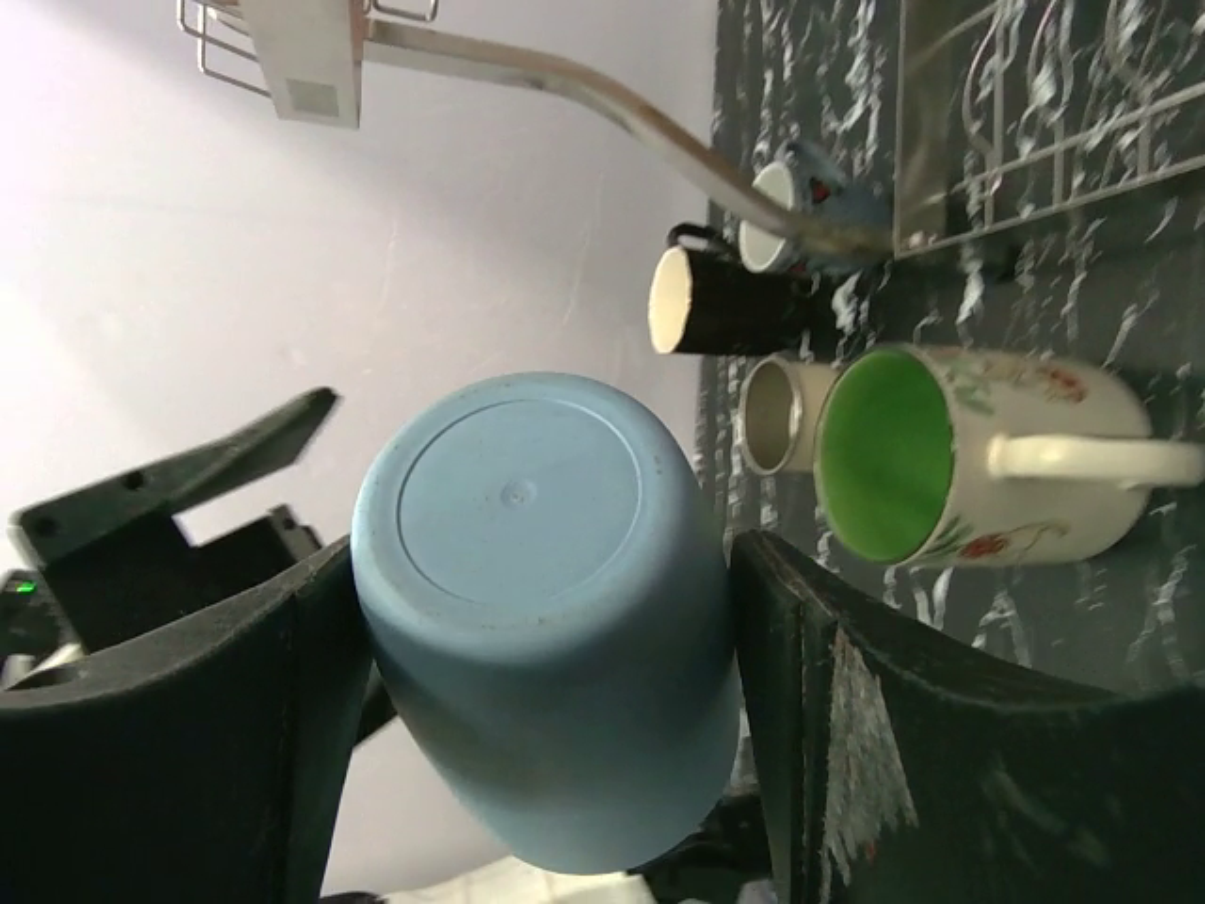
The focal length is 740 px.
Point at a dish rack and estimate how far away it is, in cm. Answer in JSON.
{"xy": [1074, 112], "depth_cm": 36.6}
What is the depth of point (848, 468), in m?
0.389
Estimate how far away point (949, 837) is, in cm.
6.8
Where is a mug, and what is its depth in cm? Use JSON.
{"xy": [961, 456], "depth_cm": 29.5}
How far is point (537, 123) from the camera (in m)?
0.759
